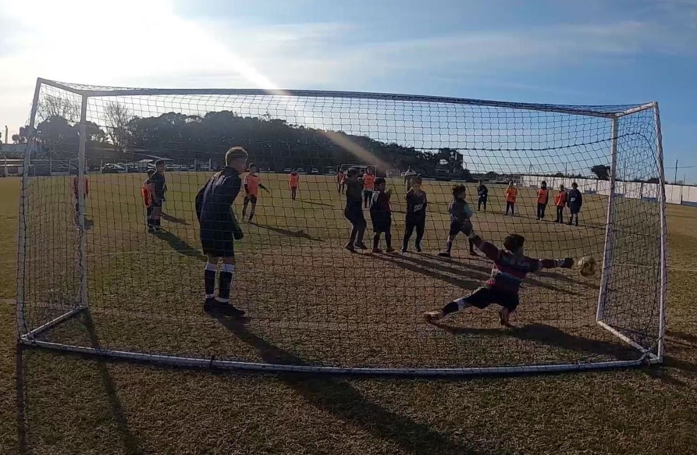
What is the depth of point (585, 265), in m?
6.301
